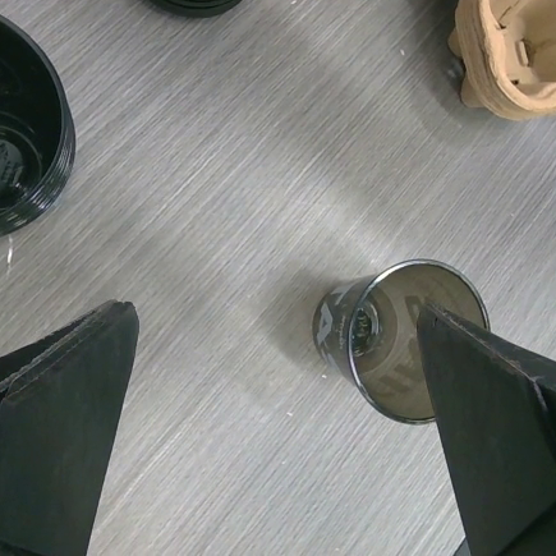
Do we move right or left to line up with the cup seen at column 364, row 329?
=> To line up with the cup seen at column 364, row 329, the gripper must shift right.
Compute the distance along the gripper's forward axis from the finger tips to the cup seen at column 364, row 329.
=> The remaining forward travel before the fingers are even with the cup seen at column 364, row 329 is 10.5 cm.
